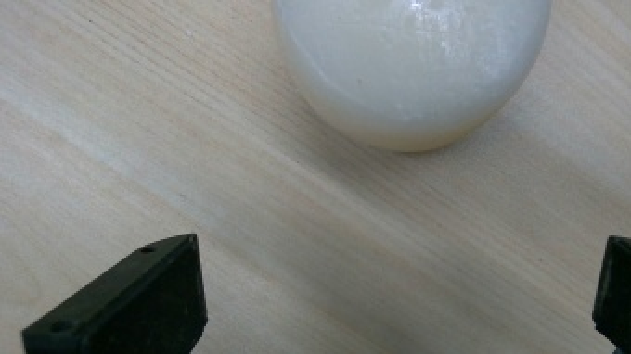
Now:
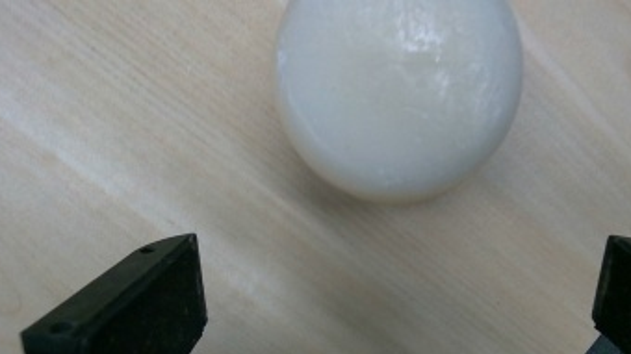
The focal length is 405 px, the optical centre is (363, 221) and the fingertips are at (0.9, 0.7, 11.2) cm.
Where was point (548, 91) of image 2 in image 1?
[578, 20]
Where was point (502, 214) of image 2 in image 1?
[536, 160]
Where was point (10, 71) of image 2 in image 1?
[10, 52]
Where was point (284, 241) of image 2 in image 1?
[302, 207]
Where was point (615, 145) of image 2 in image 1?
out of view
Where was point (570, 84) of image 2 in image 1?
[604, 9]
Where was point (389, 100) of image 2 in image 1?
[401, 25]
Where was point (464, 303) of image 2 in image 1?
[502, 261]
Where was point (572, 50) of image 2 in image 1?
out of view
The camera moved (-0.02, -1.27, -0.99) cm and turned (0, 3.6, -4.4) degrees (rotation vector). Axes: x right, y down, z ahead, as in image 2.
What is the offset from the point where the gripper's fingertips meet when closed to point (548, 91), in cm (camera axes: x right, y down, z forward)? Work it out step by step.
In image 1: (578, 20)
Lens distortion: small
Without the rotation = (578, 20) rotated by (0, -3.6, 4.4) degrees = (561, 42)
Parallax in y = 42 - 91 = -49 px
Pixels from centre = 42 - 221 = -179 px
Depth = (focal length * move down - pixels from centre * move ahead) / parallax = (405 * (-1.27) - (-179) * (-0.99)) / (-49) = (-514.35 - 177.21) / (-49) = -691.56 / (-49) = 14.1 cm
Right of the camera = (x - centre x) * depth / focal length = (548 - 363) * 14.1 / 405 = 6.4 cm
Down from the camera = (y - centre y) * depth / focal length = (91 - 221) * 14.1 / 405 = -4.5 cm
Offset = (right, down, depth) - fingertips = (6.4, -4.5, 14.1) - (0.9, 0.7, 11.2) = (5.5, -5.2, 2.9) cm
Would closing now pinch that exact spot? no
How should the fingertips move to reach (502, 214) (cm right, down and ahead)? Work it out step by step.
In image 1: (536, 160)
Lens distortion: small
Without the rotation = (536, 160) rotated by (0, -3.6, 4.4) degrees = (511, 174)
Parallax in y = 174 - 214 = -40 px
Pixels from centre = 174 - 221 = -47 px
Depth = (focal length * move down - pixels from centre * move ahead) / parallax = (405 * (-1.27) - (-47) * (-0.99)) / (-40) = (-514.35 - 46.53) / (-40) = -560.88 / (-40) = 14.0 cm
Right of the camera = (x - centre x) * depth / focal length = (502 - 363) * 14.0 / 405 = 4.8 cm
Down from the camera = (y - centre y) * depth / focal length = (214 - 221) * 14.0 / 405 = -0.2 cm
Offset = (right, down, depth) - fingertips = (4.8, -0.2, 14.0) - (0.9, 0.7, 11.2) = (3.9, -0.9, 2.8) cm
Would closing now pinch that exact spot? no
